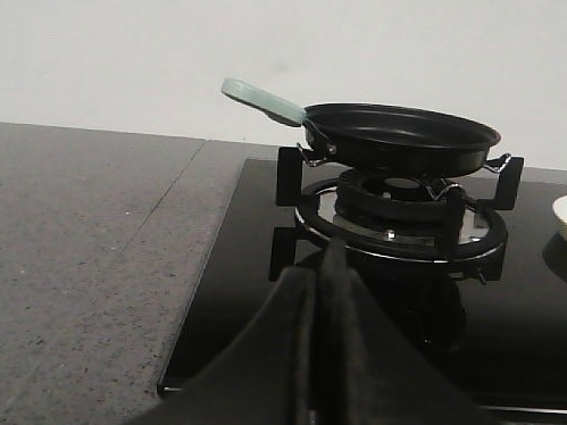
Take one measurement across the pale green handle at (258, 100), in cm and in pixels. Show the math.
Real span ≈ 5.9 cm
Edges: (222, 85), (303, 120)
Span in pixels = √((303 - 222)² + (120 - 85)²) = 88 px
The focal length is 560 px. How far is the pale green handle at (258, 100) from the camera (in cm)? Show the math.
Depth = focal length × real span / span in pixels = 560 × 5.9 / 88 = 37.5 cm
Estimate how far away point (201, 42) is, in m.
0.698
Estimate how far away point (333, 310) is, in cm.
9.9
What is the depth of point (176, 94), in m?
0.718
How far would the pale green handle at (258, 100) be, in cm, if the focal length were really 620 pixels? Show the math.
Depth = focal length × real span / span in pixels = 620 × 5.9 / 88 = 41.6 cm
